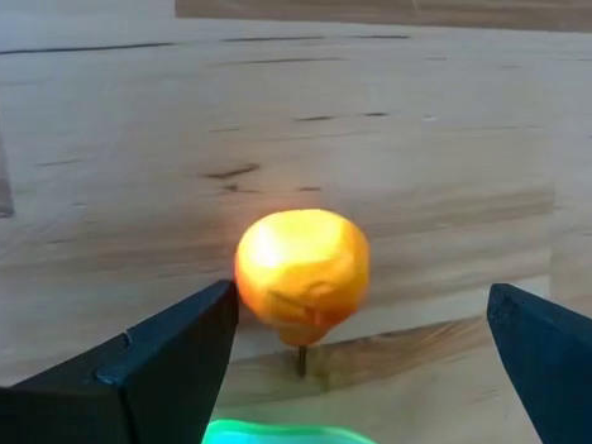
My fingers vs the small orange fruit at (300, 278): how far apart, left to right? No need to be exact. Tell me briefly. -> 15 mm left or so.
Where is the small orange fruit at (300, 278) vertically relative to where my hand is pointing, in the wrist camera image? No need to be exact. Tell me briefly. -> It's 17 mm up.
